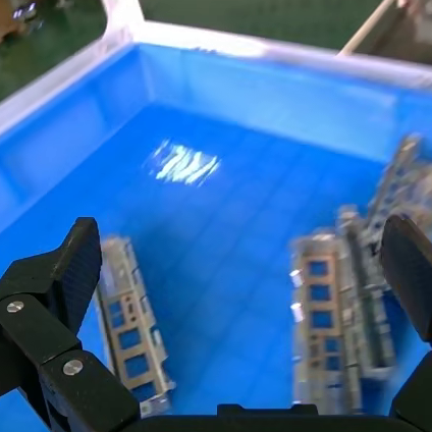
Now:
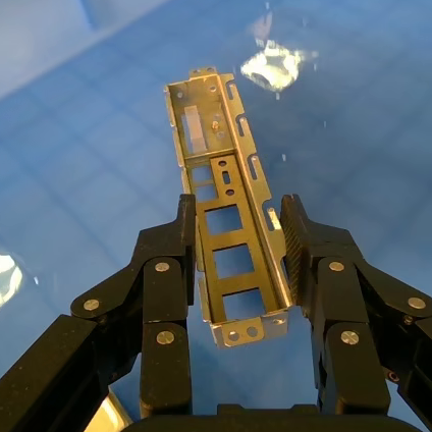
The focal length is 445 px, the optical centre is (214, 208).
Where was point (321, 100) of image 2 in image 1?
[181, 228]
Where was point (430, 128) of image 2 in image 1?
[251, 235]
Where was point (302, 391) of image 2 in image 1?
hidden
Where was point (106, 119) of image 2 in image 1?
hidden
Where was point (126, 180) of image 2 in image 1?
hidden
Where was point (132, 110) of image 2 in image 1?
hidden
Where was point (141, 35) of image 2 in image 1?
[47, 200]
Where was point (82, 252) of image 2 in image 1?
hidden
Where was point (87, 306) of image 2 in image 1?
on the gripper
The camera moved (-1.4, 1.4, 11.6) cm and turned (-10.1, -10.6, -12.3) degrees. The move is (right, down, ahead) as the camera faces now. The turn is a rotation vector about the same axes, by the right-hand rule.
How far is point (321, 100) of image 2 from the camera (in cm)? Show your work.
Same point in image 1: (181, 228)
Lens distortion: small
Without the rotation = (181, 228) rotated by (10.1, 10.6, 12.3) degrees = (268, 151)
Parallax in x = 268 - 321 = -53 px
Pixels from centre = 268 - 214 = 54 px
Depth = (focal length * move right - pixels from centre * move ahead) / parallax = (445 * (-1.4) - 54 * 11.6) / (-53) = (-623 - 626.4) / (-53) = -1249.4 / (-53) = 23.6 cm
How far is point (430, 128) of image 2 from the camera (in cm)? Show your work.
Same point in image 1: (251, 235)
Lens distortion: small
Without the rotation = (251, 235) rotated by (10.1, 10.6, 12.3) degrees = (338, 173)
Parallax in x = 338 - 430 = -92 px
Pixels from centre = 338 - 214 = 124 px
Depth = (focal length * move right - pixels from centre * move ahead) / parallax = (445 * (-1.4) - 124 * 11.6) / (-92) = (-623 - 1438.4) / (-92) = -2061.4 / (-92) = 22.4 cm
